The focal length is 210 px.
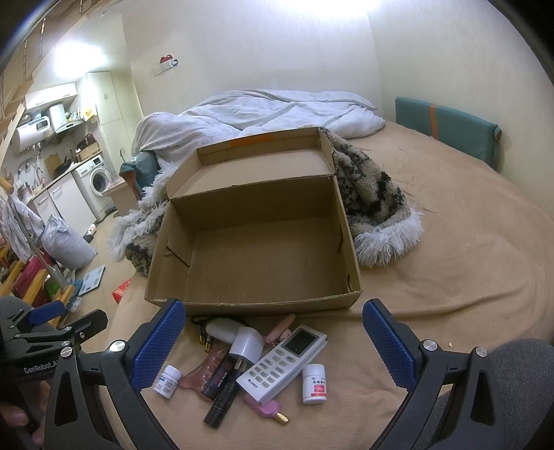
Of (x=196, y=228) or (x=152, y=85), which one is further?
(x=152, y=85)

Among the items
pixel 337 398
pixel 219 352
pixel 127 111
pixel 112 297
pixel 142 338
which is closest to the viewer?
pixel 142 338

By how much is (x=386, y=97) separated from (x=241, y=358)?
78.59 inches

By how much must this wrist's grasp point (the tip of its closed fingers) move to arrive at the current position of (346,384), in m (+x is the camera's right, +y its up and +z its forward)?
(0.084, -0.136, 0.074)

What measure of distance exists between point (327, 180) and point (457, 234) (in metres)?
0.32

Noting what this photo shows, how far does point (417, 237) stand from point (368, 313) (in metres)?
0.30

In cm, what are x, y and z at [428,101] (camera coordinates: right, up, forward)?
(101.5, 91.5, 90.8)

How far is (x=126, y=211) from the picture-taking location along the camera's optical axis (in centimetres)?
88.9

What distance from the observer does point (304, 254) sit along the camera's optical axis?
355mm

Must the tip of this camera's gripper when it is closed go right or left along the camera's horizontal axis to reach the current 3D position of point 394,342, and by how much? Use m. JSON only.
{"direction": "right", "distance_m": 0.047}

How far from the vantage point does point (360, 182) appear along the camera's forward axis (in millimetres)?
369

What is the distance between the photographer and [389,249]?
0.994 ft

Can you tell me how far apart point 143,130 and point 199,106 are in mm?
906

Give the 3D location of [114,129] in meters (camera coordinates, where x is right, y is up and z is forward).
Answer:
(-2.474, 1.693, 2.246)

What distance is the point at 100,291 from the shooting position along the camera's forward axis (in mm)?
1071

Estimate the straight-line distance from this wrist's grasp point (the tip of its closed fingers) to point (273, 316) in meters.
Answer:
0.18

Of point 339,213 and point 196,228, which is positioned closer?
point 339,213

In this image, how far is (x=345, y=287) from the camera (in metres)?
0.29

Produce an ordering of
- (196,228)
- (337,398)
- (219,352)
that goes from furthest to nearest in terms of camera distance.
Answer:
1. (196,228)
2. (219,352)
3. (337,398)

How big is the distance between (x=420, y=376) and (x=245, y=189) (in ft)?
1.04

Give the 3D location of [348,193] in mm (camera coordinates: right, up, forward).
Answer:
(140, 90, 389)

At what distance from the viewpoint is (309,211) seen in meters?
0.38

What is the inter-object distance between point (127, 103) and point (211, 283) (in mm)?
3907

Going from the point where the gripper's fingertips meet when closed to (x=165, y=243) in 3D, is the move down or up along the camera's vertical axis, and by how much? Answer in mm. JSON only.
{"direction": "up", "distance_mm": 31}

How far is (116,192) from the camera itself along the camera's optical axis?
0.81m

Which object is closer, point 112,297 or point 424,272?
point 424,272

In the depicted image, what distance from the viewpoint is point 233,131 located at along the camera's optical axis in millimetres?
1091
